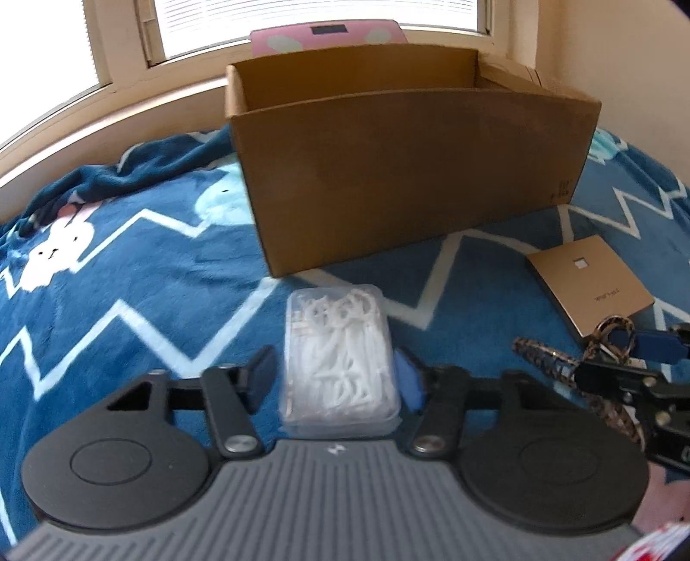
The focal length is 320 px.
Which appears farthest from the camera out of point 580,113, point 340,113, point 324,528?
point 580,113

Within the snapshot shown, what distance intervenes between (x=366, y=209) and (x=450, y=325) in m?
0.10

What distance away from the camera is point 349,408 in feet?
0.46

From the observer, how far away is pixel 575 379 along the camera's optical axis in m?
0.13

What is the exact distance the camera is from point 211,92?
40.5 cm

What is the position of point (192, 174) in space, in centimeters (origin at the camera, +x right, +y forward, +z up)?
(-19.6, 39.6, 13.6)

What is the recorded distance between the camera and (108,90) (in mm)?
400

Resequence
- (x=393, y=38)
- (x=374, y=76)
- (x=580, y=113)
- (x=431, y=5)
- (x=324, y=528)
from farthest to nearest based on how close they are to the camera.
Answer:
(x=431, y=5) → (x=393, y=38) → (x=374, y=76) → (x=580, y=113) → (x=324, y=528)

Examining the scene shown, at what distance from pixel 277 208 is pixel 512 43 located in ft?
2.43

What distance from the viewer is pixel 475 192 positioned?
23.5 cm

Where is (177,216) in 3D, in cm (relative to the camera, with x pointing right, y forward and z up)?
(-17.4, 32.1, 6.3)

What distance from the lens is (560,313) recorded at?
18.8 centimetres

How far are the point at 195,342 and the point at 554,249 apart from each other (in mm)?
288

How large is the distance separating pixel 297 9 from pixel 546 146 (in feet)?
1.62

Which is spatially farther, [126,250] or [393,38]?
[393,38]

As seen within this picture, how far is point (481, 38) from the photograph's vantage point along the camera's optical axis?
1.682ft

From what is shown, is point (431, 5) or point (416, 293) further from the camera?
point (431, 5)

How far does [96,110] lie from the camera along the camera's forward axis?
1.351 feet

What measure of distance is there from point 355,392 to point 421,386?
0.172 ft

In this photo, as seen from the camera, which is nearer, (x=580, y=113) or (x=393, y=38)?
(x=580, y=113)

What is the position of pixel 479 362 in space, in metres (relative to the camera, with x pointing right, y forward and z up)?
(0.088, 0.178, -0.054)

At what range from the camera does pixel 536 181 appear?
25.0 cm

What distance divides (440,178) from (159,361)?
23.7 cm
